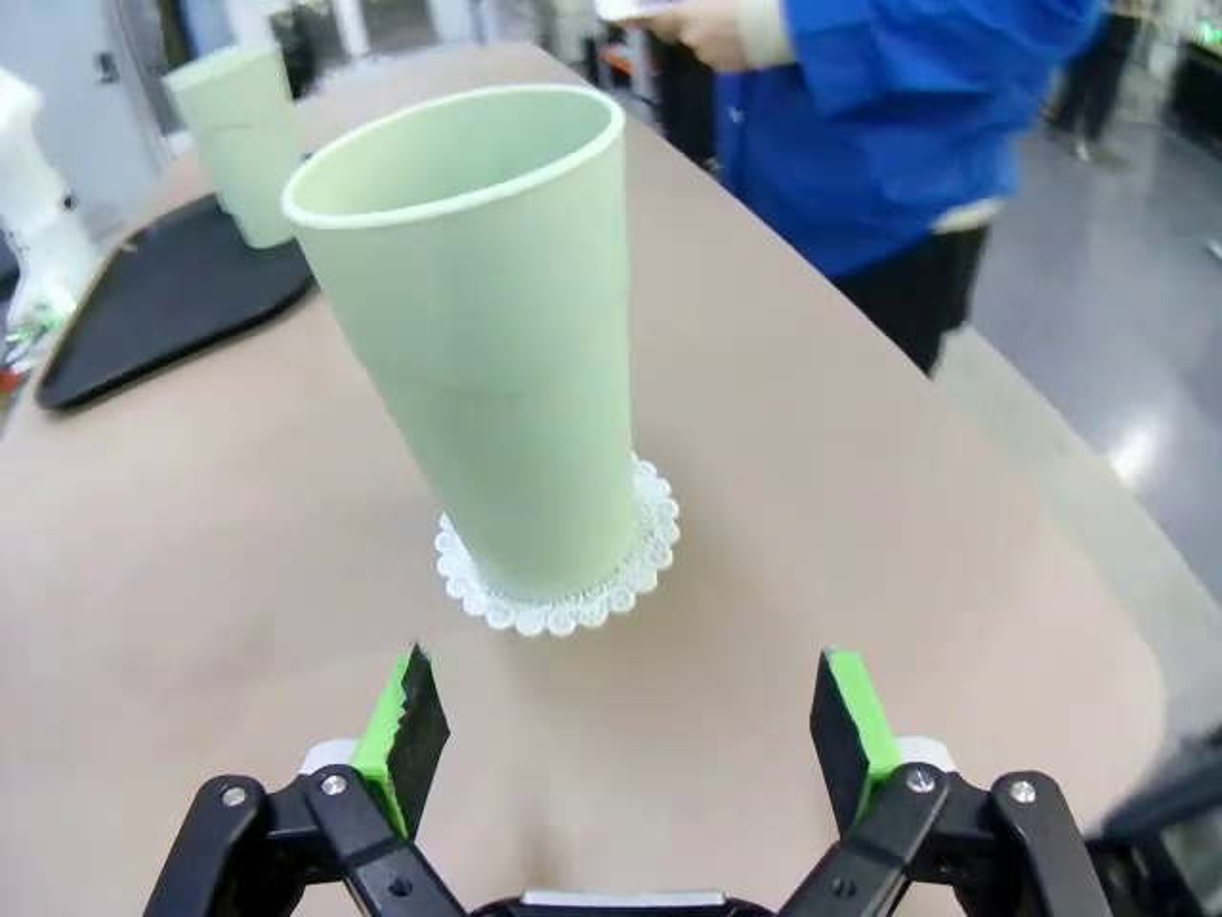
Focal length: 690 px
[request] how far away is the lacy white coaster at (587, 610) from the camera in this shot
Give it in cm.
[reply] Depth: 24.7 cm.
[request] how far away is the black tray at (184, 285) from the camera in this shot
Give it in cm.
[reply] Depth: 47.3 cm.
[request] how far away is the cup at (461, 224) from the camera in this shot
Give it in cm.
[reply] Depth: 12.7 cm.
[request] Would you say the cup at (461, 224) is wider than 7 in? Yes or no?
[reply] No
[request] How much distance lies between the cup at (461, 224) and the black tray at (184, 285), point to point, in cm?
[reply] About 48.5 cm, straight-line.
